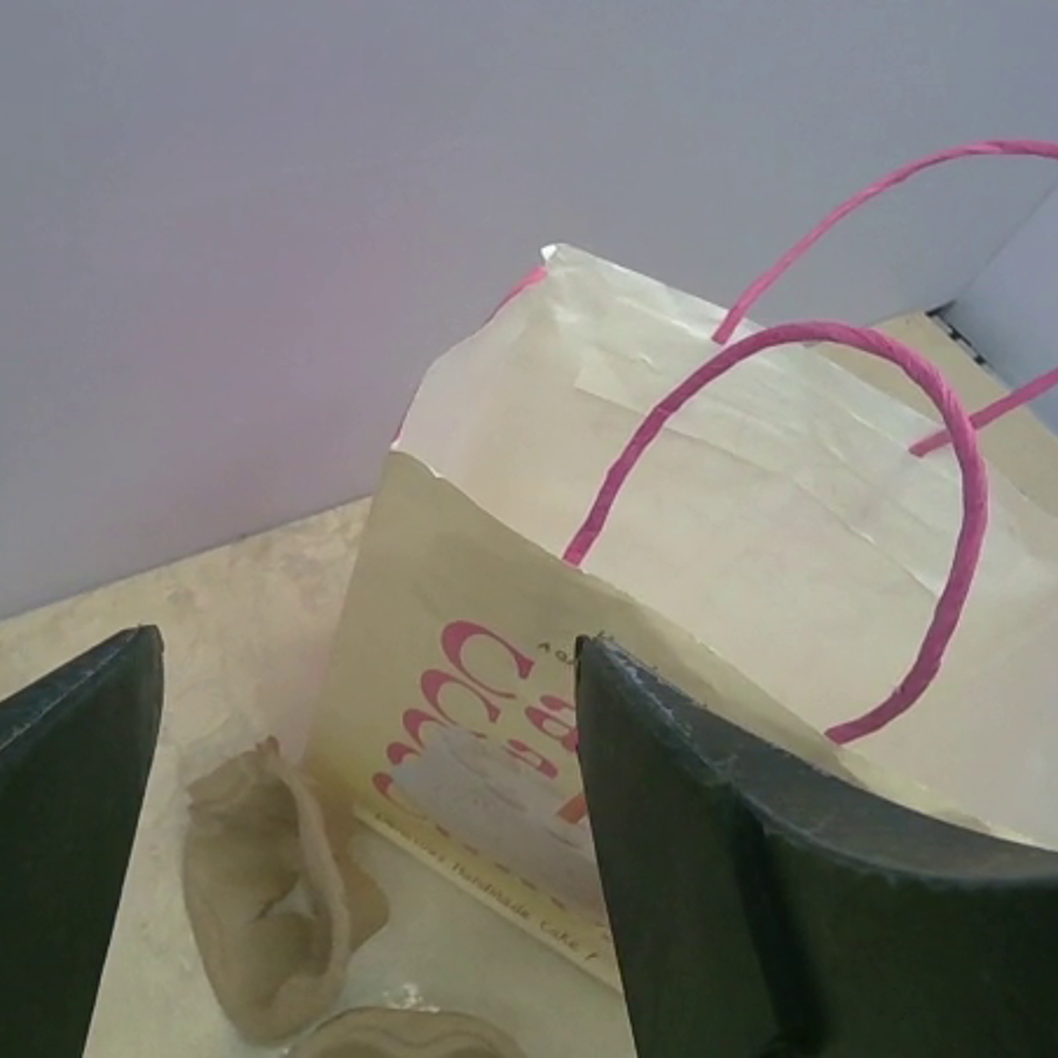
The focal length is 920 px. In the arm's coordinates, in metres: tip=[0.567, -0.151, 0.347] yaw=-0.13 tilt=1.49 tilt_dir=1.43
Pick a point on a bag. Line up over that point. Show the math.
Bag: at (778, 555)
Going straight down, the gripper lands at: (296, 983)
Error right in the picture ≈ 0.172 m
Error up in the picture ≈ 0.127 m
Picture right, in the arm's axes = (cos(yaw), sin(yaw)) = (cos(-0.13), sin(-0.13)) = (0.992, -0.130)
Picture up, in the arm's axes = (-sin(yaw), cos(yaw)) = (0.130, 0.992)
Move = error right × picture right + error up × picture up = 0.172 × (0.992, -0.130) + 0.127 × (0.130, 0.992) = (0.187, 0.104) m
Target = tip + move = (0.567, -0.151) + (0.187, 0.104) = (0.754, -0.047) m
Distance to move = √(0.187² + 0.104²) = 0.214 m
Lined up before moving (within 0.02 m)? 0.214 ≥ 0.02, so no
